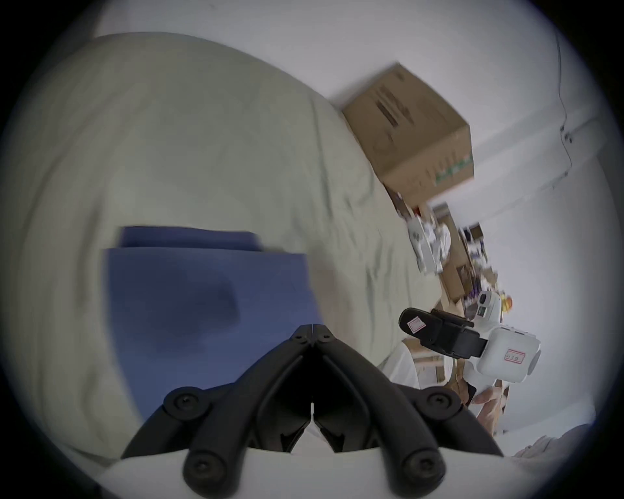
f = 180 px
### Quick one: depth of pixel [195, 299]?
About 5.8 in.

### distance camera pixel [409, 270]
About 23.3 in.

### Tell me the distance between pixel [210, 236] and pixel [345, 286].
About 9.1 in.

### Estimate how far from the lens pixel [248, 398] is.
About 1.9 in.

